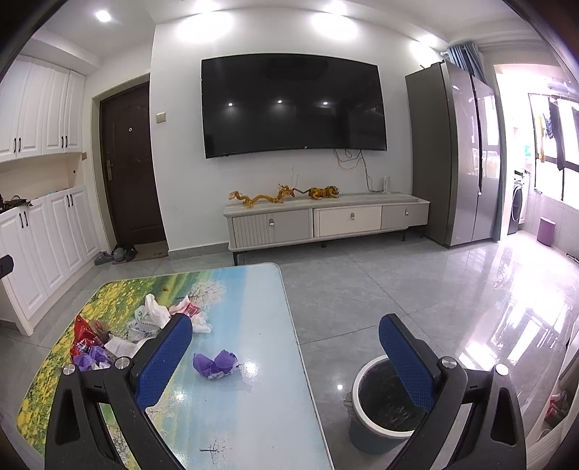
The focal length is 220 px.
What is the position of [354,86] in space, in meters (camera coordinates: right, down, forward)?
(0.583, -1.418, 1.452)

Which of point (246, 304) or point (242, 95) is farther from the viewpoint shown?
point (242, 95)

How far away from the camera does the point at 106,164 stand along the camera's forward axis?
1853mm

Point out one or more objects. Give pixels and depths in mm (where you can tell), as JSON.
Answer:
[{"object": "floor", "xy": [380, 289], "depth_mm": 1224}, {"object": "bin", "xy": [366, 408]}]

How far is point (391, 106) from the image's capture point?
1.624 m

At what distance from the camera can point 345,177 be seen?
6.010 feet

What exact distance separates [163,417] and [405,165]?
2423 millimetres

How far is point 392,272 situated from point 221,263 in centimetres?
127.0

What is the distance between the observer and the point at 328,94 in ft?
4.803

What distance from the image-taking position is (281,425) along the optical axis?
0.205 m

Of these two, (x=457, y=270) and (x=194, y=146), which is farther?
(x=194, y=146)

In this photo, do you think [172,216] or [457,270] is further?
[172,216]

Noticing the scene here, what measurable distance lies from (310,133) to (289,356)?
1.694 meters

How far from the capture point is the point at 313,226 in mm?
1652

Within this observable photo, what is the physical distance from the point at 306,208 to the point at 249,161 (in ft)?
1.939

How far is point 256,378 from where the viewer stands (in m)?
0.275

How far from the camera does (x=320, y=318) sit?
1050mm

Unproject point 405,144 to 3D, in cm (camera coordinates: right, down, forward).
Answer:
(119.7, -108.1, 180.2)
